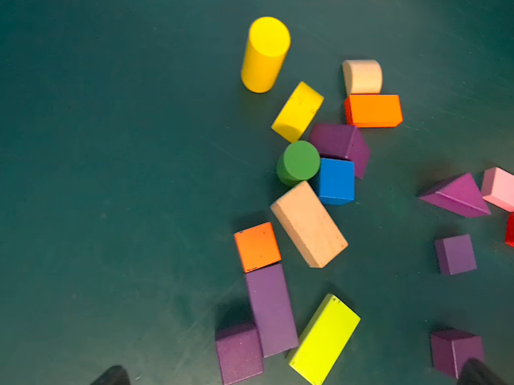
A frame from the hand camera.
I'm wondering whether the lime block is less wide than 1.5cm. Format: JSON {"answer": false}
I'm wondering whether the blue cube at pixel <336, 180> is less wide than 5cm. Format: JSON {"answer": true}
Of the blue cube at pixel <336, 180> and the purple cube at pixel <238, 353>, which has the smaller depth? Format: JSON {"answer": "purple cube"}
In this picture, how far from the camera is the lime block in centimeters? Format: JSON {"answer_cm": 25.4}
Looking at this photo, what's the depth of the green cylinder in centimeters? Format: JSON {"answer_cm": 25.6}
